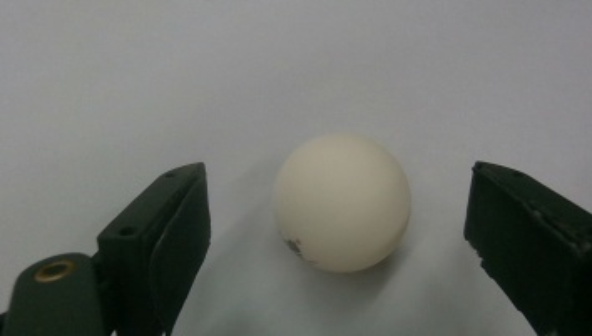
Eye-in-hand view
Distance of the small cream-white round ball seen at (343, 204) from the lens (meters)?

The small cream-white round ball seen at (343, 204) sits about 0.090 m away.

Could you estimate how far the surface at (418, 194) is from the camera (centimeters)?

About 13.5 cm.

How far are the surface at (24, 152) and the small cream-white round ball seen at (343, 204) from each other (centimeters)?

Around 11.8 cm, point to point.

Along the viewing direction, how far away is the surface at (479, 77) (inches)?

Close to 7.1 in.

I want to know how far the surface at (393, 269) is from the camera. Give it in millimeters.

Estimated at 117 mm.

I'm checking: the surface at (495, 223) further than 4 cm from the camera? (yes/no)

Yes

